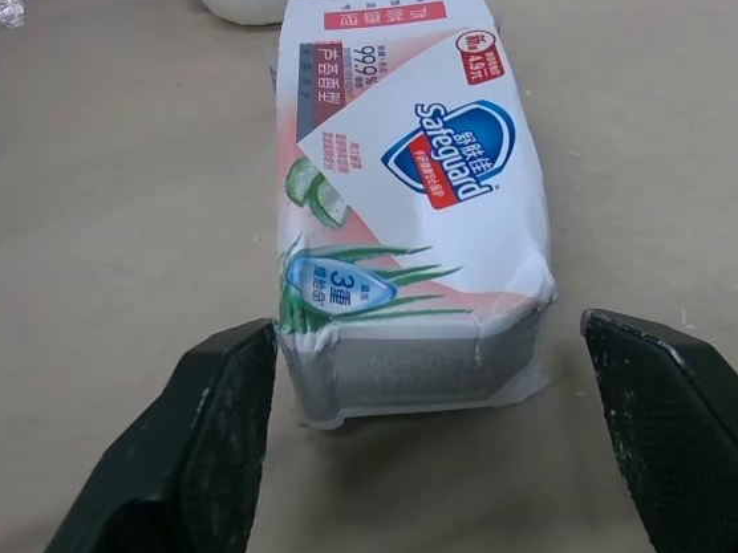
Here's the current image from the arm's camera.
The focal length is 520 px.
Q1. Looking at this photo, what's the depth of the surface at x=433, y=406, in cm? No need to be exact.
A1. 10 centimeters

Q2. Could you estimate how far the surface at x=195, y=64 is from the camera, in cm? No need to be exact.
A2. 20 centimeters

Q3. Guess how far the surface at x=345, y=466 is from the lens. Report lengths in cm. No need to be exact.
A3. 10 centimeters

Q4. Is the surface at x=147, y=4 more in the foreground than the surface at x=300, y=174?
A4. nope

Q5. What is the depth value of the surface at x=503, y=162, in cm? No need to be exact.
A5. 11 centimeters

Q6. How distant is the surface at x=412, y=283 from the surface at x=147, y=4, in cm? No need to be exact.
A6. 22 centimeters

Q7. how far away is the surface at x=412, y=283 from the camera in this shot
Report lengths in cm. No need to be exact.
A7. 9 centimeters

